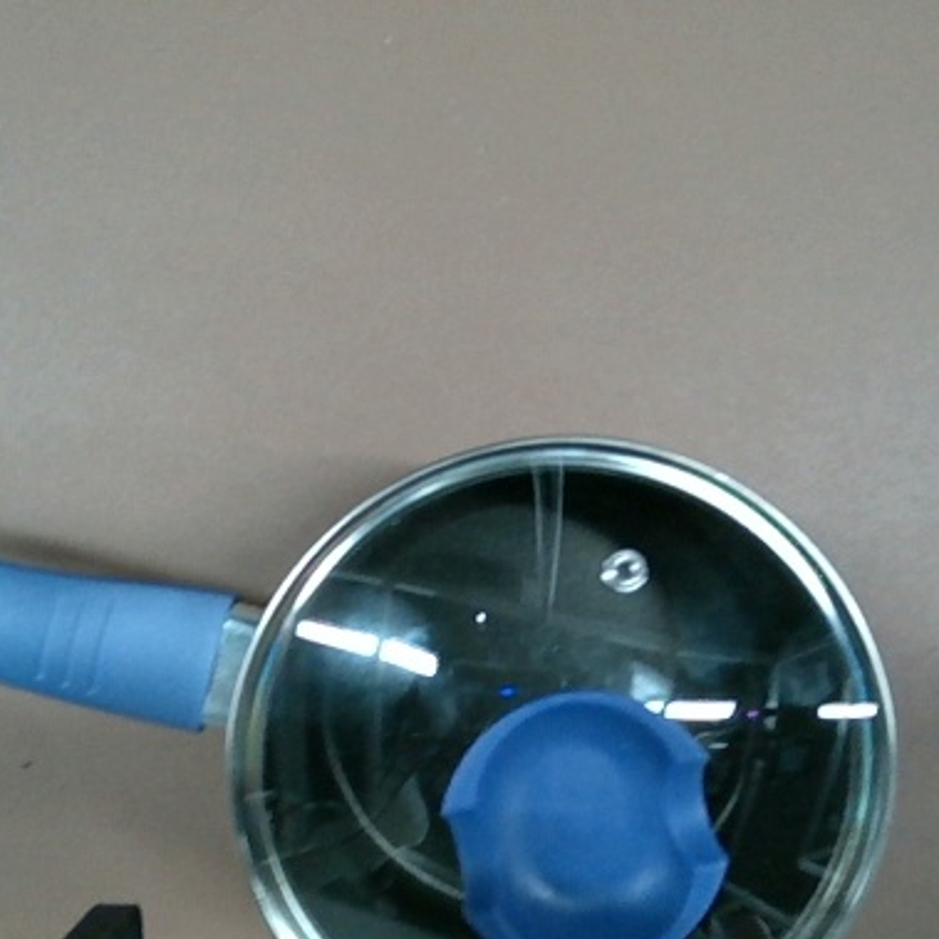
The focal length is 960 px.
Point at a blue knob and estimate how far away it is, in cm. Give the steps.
Position in the image: (593, 865)
Edges: (459, 860), (705, 810)
Size in the image = √((705 − 459)² + (860 − 810)²) = 251 px
Physical size ≈ 5.3 cm
Depth = focal length × physical size ÷ size in the image = 960 × 5.3 ÷ 251 = 20.3 cm
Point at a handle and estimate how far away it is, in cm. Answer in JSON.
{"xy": [115, 645], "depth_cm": 24.3}
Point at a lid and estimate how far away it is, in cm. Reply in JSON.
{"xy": [521, 576], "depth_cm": 26.9}
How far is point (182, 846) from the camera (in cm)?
33.4
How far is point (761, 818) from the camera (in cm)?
26.3
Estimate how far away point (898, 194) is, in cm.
31.9
